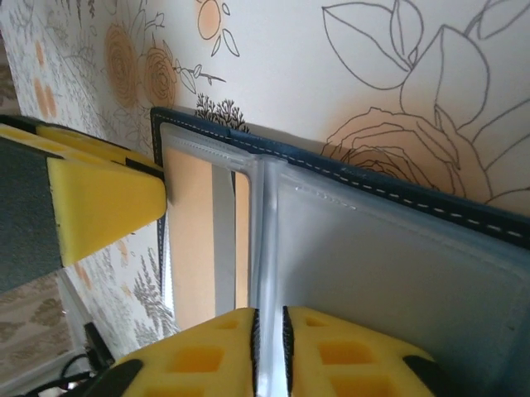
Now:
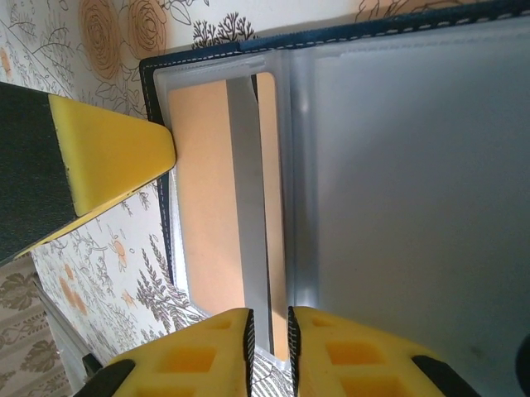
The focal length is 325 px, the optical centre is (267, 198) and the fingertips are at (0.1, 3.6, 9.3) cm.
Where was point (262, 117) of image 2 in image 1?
[238, 205]
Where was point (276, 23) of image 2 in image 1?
[262, 123]
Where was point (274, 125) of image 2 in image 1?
[246, 216]
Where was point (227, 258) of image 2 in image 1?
[204, 292]
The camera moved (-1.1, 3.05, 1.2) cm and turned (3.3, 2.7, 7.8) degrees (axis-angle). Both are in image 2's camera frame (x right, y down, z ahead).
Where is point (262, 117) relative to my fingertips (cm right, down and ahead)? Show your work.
Same point in image 1: (238, 205)
Lens distortion: small
Without the rotation = (238, 205) rotated by (-3.3, -2.7, -7.8) degrees = (225, 229)
Disparity in y = 229 - 117 = 112 px
Pixels from centre = 229 - 198 = 31 px
Depth = (focal length * move down - pixels from centre * move ahead) / disparity = (325 * 3.05 - 31 * 1.2) / 112 = (991.25 - 37.2) / 112 = 954.05 / 112 = 8.5 cm
Right of the camera = (x - centre x) * depth / focal length = (262 - 267) * 8.5 / 325 = -0.1 cm
Down from the camera = (y - centre y) * depth / focal length = (117 - 198) * 8.5 / 325 = -2.1 cm
Offset = (right, down, depth) - fingertips = (-0.1, -2.1, 8.5) - (0.1, 3.6, 9.3) = (-0.2, -5.7, -0.8) cm
If I closed now, would that point be between the fingertips? no
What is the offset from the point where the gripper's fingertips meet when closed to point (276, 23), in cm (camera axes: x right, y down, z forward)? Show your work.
Same point in image 1: (262, 123)
Lens distortion: small
Without the rotation = (262, 123) rotated by (-3.3, -2.7, -7.8) degrees = (238, 145)
Disparity in y = 145 - 23 = 122 px
Pixels from centre = 145 - 198 = -53 px
Depth = (focal length * move down - pixels from centre * move ahead) / disparity = (325 * 3.05 - (-53) * 1.2) / 122 = (991.25 - (-63.6)) / 122 = 1054.85 / 122 = 8.6 cm
Right of the camera = (x - centre x) * depth / focal length = (276 - 267) * 8.6 / 325 = 0.2 cm
Down from the camera = (y - centre y) * depth / focal length = (23 - 198) * 8.6 / 325 = -4.6 cm
Offset = (right, down, depth) - fingertips = (0.2, -4.6, 8.6) - (0.1, 3.6, 9.3) = (0.1, -8.2, -0.7) cm
If I closed now, would that point be between the fingertips? no
